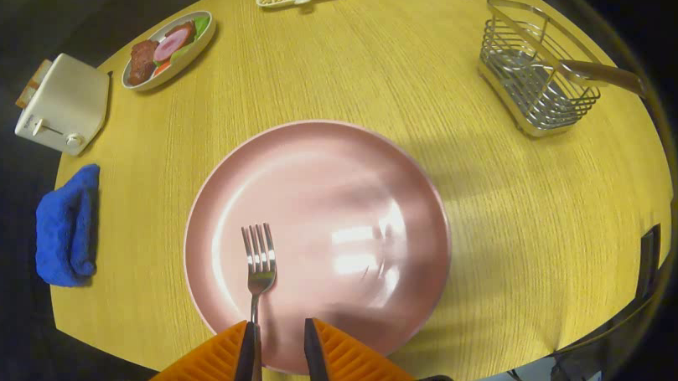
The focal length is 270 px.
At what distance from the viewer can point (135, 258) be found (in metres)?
0.245

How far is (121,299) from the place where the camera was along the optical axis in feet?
0.763

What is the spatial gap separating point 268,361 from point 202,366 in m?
0.109

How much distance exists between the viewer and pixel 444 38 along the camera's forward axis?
247mm

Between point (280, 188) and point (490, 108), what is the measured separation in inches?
8.23

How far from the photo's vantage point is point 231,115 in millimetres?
272

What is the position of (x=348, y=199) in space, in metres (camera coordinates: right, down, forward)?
(0.007, 0.008, 0.207)

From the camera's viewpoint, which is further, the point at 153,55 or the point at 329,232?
the point at 153,55

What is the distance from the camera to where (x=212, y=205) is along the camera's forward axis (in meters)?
0.219

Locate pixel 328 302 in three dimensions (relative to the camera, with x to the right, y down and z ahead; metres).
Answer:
(-0.004, 0.094, 0.187)

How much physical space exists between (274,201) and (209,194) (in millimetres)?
58

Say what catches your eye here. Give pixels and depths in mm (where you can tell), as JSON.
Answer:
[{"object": "pink plate", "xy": [372, 180], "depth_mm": 204}, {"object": "wire holder", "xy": [535, 71]}, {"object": "table", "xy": [514, 222]}]

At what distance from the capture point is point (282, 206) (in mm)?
218

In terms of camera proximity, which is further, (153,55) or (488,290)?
(153,55)

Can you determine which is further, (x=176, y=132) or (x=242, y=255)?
(x=176, y=132)

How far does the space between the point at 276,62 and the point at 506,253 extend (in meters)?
0.314

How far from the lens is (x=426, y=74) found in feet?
0.775

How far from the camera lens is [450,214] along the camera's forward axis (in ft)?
0.643
